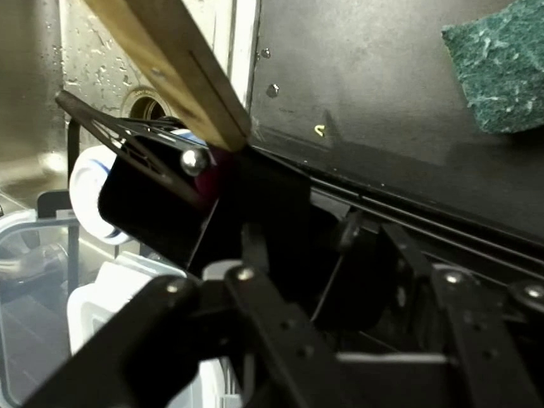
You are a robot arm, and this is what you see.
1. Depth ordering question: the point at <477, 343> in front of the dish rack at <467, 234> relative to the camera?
Yep.
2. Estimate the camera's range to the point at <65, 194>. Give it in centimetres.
Its depth is about 34.7 centimetres.
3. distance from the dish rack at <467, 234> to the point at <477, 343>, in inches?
About 7.7 inches.
